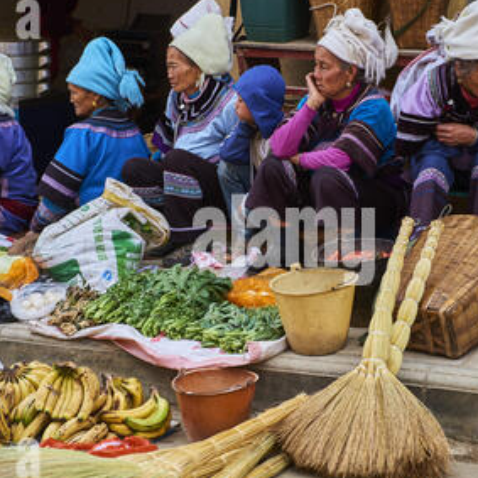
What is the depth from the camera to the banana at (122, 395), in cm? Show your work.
Edges: (121, 383), (121, 410)
True size parallel to the image plane ≈ 13.0 cm
Size in the image = 410 - 383 = 27 px
Focal length ≈ 1090 px
Depth = focal length × true size / size in the image = 1090 × 13.0 / 27 = 524.8 cm
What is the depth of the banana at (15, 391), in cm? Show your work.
Edges: (19, 382), (12, 407)
True size parallel to the image plane ≈ 12.6 cm
Size in the image = √((19 - 12)² + (407 - 382)²) = 26 px
Depth = focal length × true size / size in the image = 1090 × 12.6 / 26 = 528.2 cm
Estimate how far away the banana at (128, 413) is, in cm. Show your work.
Edges: (106, 422), (161, 397)
True size parallel to the image plane ≈ 28.1 cm
Size in the image = √((161 - 106)² + (422 - 397)²) = 60 px
Depth = focal length × true size / size in the image = 1090 × 28.1 / 60 = 510.5 cm
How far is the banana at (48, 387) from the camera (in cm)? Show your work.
Edges: (53, 369), (50, 409)
True size parallel to the image plane ≈ 19.1 cm
Size in the image = √((53 - 50)² + (409 - 369)²) = 40 px
Depth = focal length × true size / size in the image = 1090 × 19.1 / 40 = 520.5 cm
